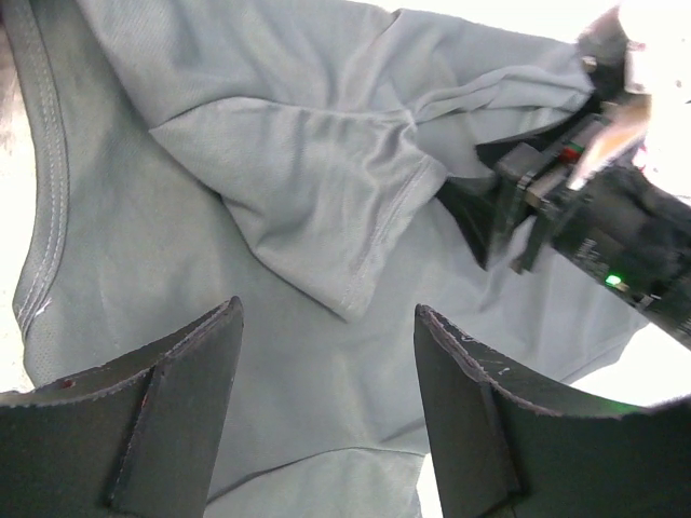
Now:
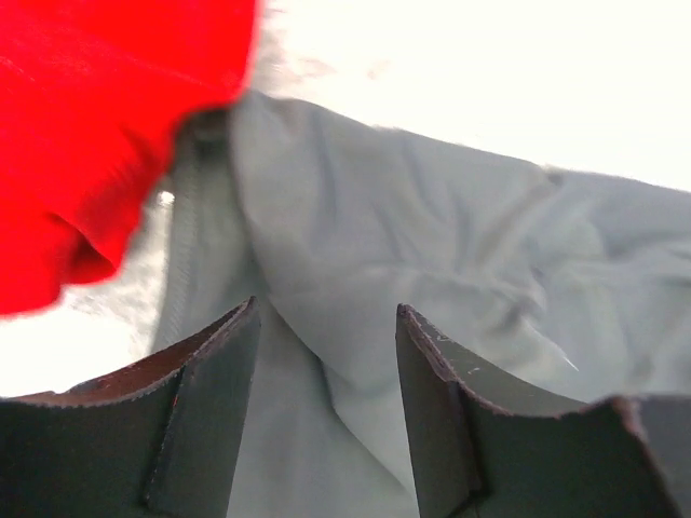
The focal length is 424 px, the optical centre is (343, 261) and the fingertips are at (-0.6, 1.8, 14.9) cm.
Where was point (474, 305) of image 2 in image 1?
[356, 138]
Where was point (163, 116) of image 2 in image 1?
out of view
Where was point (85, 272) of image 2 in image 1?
out of view
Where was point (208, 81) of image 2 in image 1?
out of view
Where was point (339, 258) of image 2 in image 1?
[212, 90]
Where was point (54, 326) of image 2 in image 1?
out of view
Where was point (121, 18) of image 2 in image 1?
out of view
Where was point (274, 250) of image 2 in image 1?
[143, 81]
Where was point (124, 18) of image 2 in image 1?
out of view
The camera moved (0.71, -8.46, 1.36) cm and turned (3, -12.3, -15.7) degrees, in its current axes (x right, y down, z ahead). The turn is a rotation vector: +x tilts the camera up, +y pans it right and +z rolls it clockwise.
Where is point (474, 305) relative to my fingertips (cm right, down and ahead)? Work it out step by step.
Match in image 1: (356, 138)
Lens distortion: small
With the camera's turn undone = (356, 138) rotated by (-3, 12.3, 15.7) degrees = (478, 178)
Disparity in y = 178 - 305 = -127 px
Pixels from centre = 178 - 261 = -83 px
Depth = (focal length × move down - pixels from centre × move ahead) / disparity = (424 × (-8.46) - (-83) × 1.36) / (-127) = (-3587.04 - (-112.88)) / (-127) = -3474.16 / (-127) = 27.4 cm
Right of the camera = (x - centre x) × depth / focal length = (474 - 343) × 27.4 / 424 = 8.5 cm
Down from the camera = (y - centre y) × depth / focal length = (305 - 261) × 27.4 / 424 = 2.8 cm
Offset = (right, down, depth) - fingertips = (8.5, 2.8, 27.4) - (-0.6, 1.8, 14.9) = (9.1, 1.0, 12.5) cm
Between the fingers? no
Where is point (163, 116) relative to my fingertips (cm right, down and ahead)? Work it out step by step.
Match in image 1: out of view, so can't triangulate
Depth by eye ≈ 14.6 cm
Right of the camera = (x - centre x) × depth / focal length = (163 - 343) × 14.6 / 424 = -6.2 cm
Down from the camera = (y - centre y) × depth / focal length = (116 - 261) × 14.6 / 424 = -5.0 cm
Offset = (right, down, depth) - fingertips = (-6.2, -5.0, 14.6) - (-0.6, 1.8, 14.9) = (-5.6, -6.8, -0.3) cm
Between the fingers? no
